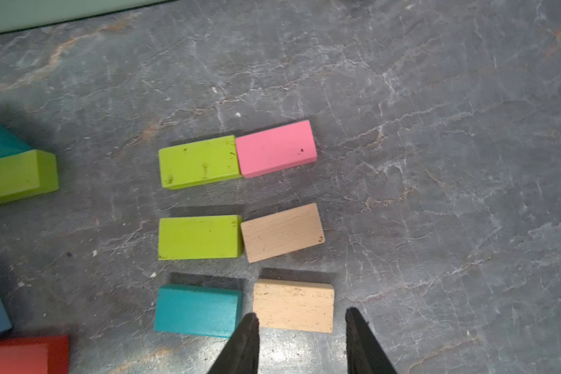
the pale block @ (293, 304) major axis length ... 0.060 m
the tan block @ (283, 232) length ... 0.060 m
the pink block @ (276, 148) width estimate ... 0.031 m
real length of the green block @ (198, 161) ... 0.061 m
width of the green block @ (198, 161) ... 0.032 m
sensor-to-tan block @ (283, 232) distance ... 0.175 m
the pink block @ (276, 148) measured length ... 0.060 m
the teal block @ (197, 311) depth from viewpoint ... 0.172 m
